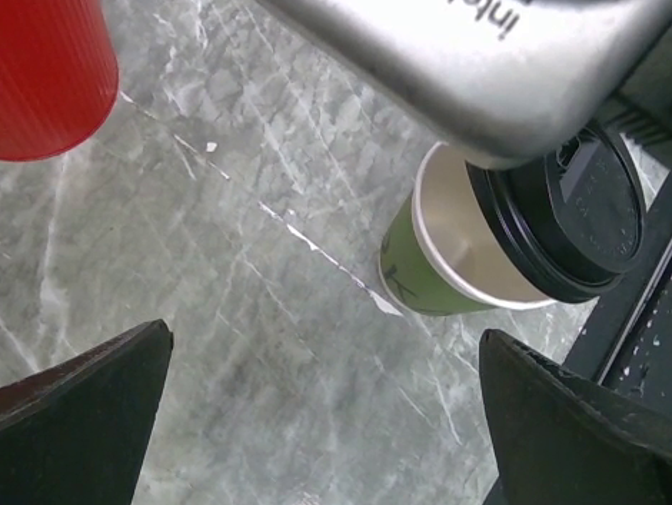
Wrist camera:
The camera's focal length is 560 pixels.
Q1. Is the black lid at pixel (564, 215) left or right of the gripper, and by how much?
1: right: 7.9 cm
2: left: 7.9 cm
A1. 1

Q2. How far away along the pointing direction is the black lid at pixel (564, 215) from the gripper fingertips?
1: 5.3 cm
2: 22.2 cm
3: 2.6 cm
4: 10.8 cm
A2. 1

